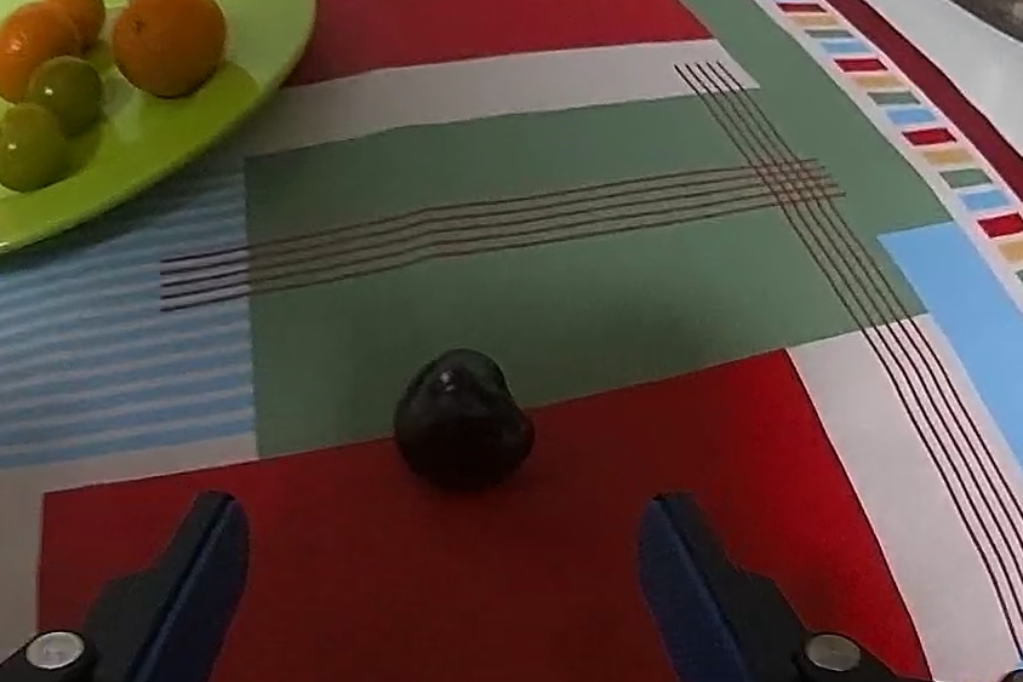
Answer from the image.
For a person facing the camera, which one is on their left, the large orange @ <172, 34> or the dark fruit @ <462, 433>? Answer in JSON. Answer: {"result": "the dark fruit"}
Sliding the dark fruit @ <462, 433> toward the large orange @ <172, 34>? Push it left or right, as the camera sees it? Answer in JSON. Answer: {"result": "left"}
